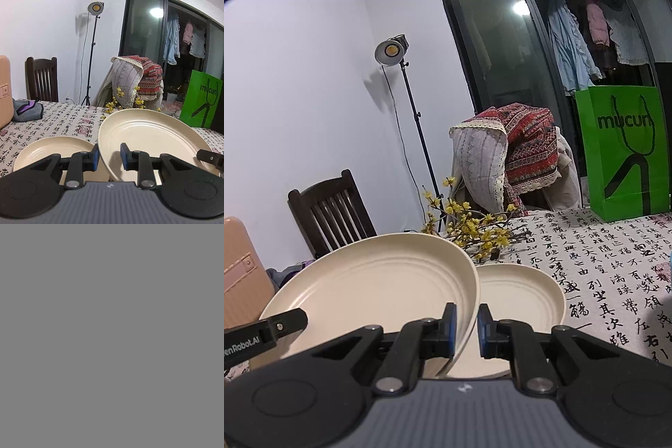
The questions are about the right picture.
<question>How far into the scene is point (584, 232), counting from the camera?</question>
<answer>Approximately 44 cm.</answer>
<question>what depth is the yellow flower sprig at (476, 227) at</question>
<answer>Approximately 45 cm.</answer>
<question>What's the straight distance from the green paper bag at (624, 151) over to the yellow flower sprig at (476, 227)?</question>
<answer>Approximately 32 cm.</answer>
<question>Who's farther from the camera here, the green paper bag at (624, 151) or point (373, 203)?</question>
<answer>Point (373, 203).</answer>
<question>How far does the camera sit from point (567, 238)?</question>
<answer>Approximately 43 cm.</answer>
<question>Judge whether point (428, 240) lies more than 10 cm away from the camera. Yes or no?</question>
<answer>Yes.</answer>
